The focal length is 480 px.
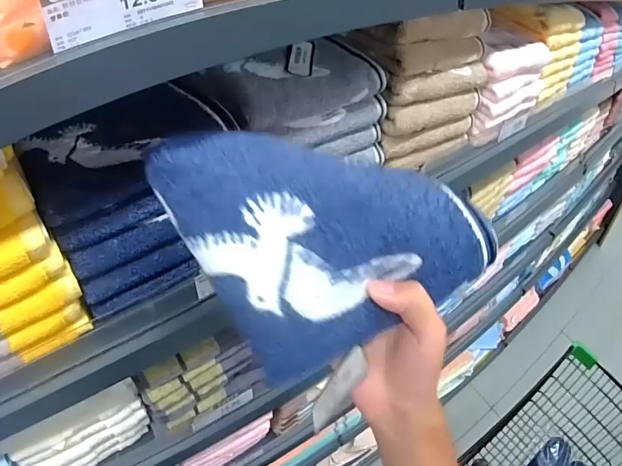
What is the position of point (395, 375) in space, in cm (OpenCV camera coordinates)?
(5.9, 9.3, 30.6)

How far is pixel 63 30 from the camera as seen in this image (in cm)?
23.0

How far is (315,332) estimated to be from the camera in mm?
276

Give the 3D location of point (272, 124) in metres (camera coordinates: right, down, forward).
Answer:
(-0.033, -0.101, 0.433)

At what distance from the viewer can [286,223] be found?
27.6 cm

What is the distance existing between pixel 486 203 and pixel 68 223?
75.8 centimetres

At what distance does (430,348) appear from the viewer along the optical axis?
0.289 metres

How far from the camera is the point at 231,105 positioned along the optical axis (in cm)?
42.7

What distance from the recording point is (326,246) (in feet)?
0.909

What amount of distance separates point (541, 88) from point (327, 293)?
706mm

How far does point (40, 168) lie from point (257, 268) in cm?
21.8

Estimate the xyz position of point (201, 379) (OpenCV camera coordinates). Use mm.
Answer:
(-137, 188, 577)

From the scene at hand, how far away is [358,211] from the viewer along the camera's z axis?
284mm

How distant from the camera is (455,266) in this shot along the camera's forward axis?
0.982 ft

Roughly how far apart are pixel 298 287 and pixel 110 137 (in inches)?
8.81

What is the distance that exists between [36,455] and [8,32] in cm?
50.3

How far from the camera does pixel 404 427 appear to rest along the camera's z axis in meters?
0.314
